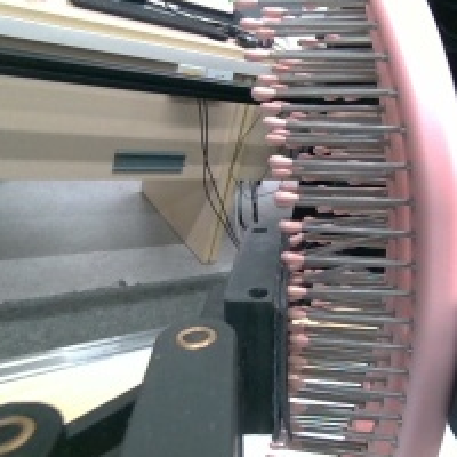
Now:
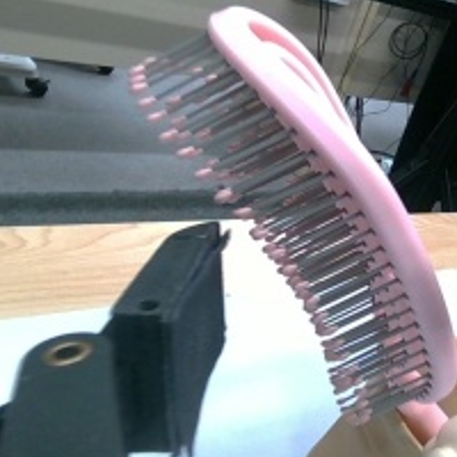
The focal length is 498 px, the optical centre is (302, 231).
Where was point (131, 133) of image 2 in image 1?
[23, 237]
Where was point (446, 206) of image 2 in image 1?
hidden
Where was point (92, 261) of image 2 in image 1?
out of view
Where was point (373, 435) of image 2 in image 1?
out of view
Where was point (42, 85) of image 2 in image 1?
out of view
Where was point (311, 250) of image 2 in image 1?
moved
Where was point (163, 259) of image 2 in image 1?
on the gripper
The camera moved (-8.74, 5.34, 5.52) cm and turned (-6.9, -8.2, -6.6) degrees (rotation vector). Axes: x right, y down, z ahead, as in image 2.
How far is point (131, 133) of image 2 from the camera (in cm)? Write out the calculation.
In image 1: (23, 237)
Lens distortion: small
With the camera's turn undone = (23, 237) rotated by (6.9, 8.2, 6.6) degrees = (113, 152)
Shift in y = 152 − 133 = 19 px
Pixels from centre = 152 − 231 = -79 px
Depth = (focal length × move down − pixels from centre × move ahead) ÷ shift = (498 × 5.34 − (-79) × 5.52) ÷ 19 = (2659.32 − (-436.08)) ÷ 19 = 3095.4 ÷ 19 = 162.9 cm
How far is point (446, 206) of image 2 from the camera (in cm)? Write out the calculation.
In image 1: hidden, so can't triangulate
Depth ≈ 150.3 cm
